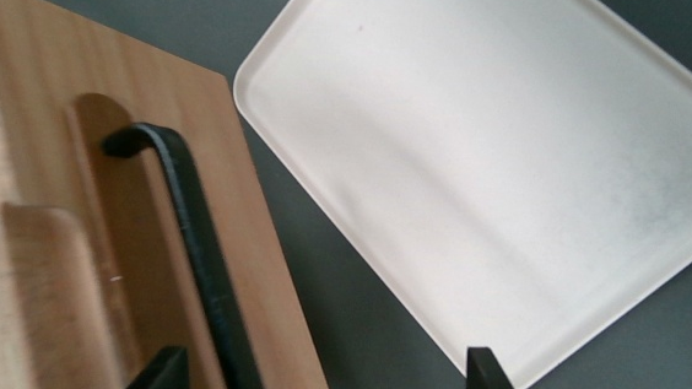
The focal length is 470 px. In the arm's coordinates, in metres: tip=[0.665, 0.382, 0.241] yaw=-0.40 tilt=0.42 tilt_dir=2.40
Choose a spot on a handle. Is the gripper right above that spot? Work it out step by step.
Handle: at (126, 142)
Where the gripper would land: (463, 258)
Offset right in the picture ≈ -0.088 m
Offset up in the picture ≈ 0.077 m
Picture right, in the arm's axes = (cos(yaw), sin(yaw)) = (cos(-0.40), sin(-0.40)) = (0.921, -0.389)
Picture up, in the arm's axes = (-sin(yaw), cos(yaw)) = (0.389, 0.921)
Move = offset right * picture right + offset up * picture up = -0.088 * (0.921, -0.389) + 0.077 * (0.389, 0.921) = (-0.051, 0.105) m
New position = tip + move = (0.665, 0.382) + (-0.051, 0.105) = (0.614, 0.487) m
Distance to move = sqrt((-0.051)^2 + 0.105^2) = 0.117 m
Lined up (within 0.02 m)? 0.117 >= 0.02, so no
